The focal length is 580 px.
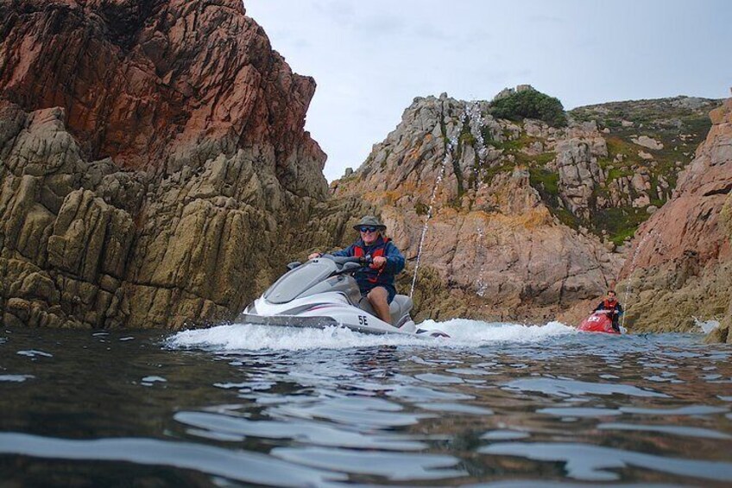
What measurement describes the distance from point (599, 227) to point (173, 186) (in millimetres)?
36968

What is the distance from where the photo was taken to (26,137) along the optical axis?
60.7ft

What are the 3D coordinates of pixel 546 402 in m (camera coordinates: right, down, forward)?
(1.27, 1.12, 4.11)

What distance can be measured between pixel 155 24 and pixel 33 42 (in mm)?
6085

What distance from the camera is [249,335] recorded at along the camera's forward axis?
838 cm

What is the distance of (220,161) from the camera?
2320cm

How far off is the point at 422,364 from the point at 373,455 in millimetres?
3912

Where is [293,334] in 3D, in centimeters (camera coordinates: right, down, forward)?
(-105, 130, 838)

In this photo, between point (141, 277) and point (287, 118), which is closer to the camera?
point (141, 277)

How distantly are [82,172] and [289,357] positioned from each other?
15.4 m

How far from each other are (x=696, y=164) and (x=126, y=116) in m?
27.4

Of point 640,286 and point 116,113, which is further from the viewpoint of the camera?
point 640,286

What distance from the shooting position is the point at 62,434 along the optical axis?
2736 mm

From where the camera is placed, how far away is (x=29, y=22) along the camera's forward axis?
21.1 metres

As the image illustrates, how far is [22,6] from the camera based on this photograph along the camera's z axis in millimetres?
21219

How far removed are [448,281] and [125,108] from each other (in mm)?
26313

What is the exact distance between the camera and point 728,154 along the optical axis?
27.3 meters

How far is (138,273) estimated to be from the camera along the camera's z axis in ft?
64.3

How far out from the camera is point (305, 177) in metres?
29.3

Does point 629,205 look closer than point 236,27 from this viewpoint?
No

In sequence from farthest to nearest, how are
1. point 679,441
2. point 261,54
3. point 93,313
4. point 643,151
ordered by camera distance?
point 643,151 > point 261,54 > point 93,313 > point 679,441

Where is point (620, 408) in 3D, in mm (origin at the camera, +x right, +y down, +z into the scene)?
(1686, 1093, 3877)

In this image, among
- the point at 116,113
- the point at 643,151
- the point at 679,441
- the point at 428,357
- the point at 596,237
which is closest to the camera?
the point at 679,441
